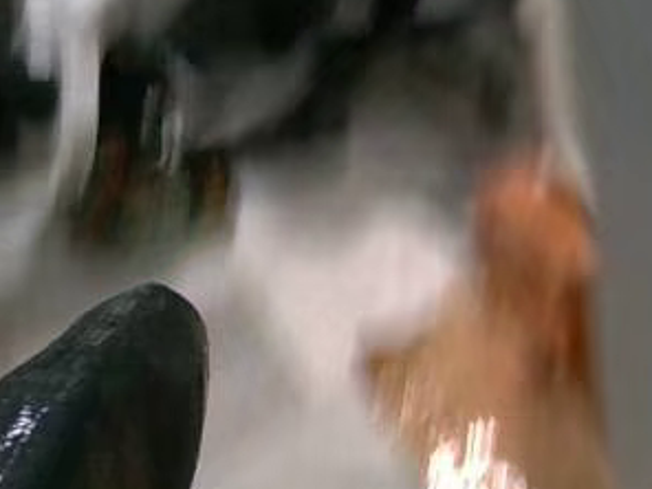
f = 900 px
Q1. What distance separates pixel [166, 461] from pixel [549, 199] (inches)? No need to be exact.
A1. ~35 in

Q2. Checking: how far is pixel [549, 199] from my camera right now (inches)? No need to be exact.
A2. ~37 in

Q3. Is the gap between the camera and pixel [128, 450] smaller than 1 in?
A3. no

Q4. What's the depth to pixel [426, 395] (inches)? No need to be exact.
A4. ~40 in

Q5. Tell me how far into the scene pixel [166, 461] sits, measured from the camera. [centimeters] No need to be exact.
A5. ~9 cm

